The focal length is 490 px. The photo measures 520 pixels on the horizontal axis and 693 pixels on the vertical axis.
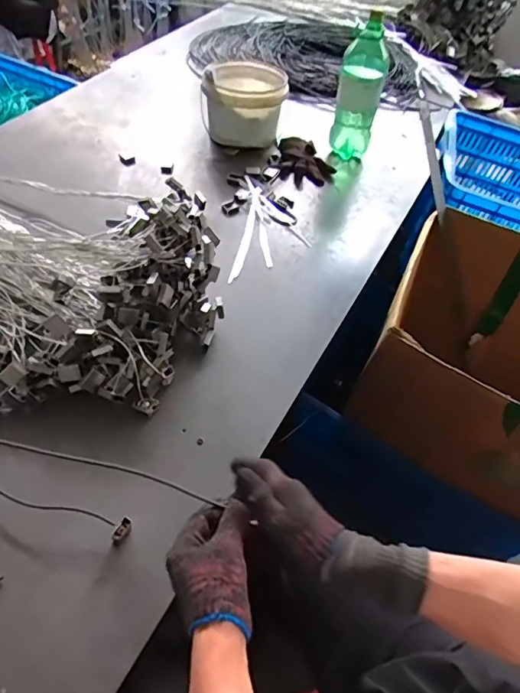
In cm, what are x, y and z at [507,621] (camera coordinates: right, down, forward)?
(21.5, 23.9, 42.4)

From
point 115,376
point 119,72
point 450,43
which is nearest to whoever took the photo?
point 115,376

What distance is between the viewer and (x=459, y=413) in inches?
35.38

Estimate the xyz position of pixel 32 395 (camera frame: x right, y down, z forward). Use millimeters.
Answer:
(-331, 71, 709)

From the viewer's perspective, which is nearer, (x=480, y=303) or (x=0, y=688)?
(x=0, y=688)

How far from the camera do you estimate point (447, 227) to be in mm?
1147

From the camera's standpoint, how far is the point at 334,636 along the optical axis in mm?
636

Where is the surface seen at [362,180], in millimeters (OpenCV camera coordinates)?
(266, -434, 1270)

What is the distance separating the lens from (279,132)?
1.39m

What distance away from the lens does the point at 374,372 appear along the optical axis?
964mm

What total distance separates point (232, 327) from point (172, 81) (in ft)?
3.70

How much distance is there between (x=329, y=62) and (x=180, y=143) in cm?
86.1

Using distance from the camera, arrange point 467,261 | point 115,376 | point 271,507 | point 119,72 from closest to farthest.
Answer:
point 271,507 < point 115,376 < point 467,261 < point 119,72

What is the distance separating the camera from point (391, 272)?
1.52m

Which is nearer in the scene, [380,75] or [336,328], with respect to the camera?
[336,328]

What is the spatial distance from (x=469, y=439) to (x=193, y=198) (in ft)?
2.51

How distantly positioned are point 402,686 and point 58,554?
16.47 inches

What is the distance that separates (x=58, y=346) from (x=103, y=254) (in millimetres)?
164

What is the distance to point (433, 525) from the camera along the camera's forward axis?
1.17 meters

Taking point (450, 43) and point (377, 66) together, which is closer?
point (377, 66)

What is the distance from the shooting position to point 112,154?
4.101ft

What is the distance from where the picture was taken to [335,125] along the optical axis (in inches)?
50.76

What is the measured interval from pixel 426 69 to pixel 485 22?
30.56 inches
